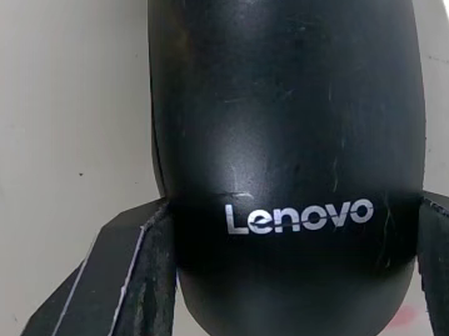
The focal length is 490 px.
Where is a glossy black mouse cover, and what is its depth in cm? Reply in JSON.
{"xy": [288, 85], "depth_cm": 8.8}
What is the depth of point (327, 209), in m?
0.085
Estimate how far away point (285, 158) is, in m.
0.085
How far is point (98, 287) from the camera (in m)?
0.064
